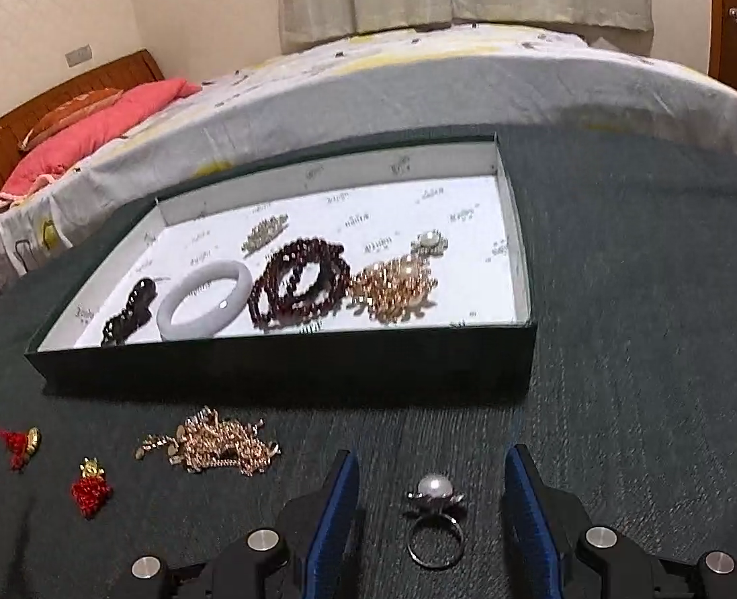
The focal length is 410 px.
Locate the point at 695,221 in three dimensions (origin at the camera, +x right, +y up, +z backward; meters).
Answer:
(0.223, 0.065, -0.219)

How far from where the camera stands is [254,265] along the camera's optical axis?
10.82 inches

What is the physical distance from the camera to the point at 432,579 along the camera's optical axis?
0.348 ft

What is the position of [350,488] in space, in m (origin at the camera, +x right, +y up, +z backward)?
(-0.006, -0.052, -0.107)

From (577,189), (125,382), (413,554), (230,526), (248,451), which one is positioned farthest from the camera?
(577,189)

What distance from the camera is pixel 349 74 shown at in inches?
20.28

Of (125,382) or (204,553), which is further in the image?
(125,382)

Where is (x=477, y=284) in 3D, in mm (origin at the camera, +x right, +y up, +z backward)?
(55, 8, -207)

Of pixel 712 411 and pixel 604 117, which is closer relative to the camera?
pixel 712 411

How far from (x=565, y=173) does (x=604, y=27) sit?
1781 millimetres

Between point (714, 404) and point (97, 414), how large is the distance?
0.320m

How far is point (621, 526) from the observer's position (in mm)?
100

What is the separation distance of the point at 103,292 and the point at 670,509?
1.327 feet

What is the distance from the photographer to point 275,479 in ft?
0.487

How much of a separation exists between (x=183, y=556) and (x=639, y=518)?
0.561 feet

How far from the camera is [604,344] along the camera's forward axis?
160 mm

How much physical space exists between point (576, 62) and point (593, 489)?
1.710 feet

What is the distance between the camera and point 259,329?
0.221 m

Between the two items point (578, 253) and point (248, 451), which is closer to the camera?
point (248, 451)

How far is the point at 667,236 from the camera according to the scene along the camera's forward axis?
211 millimetres

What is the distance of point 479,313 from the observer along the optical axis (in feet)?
0.623

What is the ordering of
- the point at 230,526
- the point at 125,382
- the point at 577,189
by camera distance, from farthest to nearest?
the point at 577,189, the point at 125,382, the point at 230,526

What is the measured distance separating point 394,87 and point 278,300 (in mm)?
404
